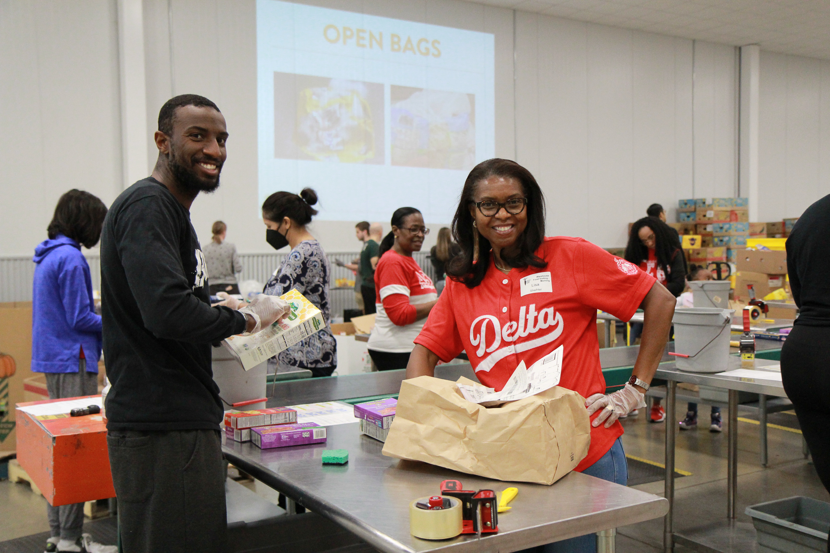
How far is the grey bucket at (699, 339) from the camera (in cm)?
240.6
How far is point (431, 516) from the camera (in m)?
1.035
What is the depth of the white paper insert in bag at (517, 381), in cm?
135.1
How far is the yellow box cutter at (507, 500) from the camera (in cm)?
117.2
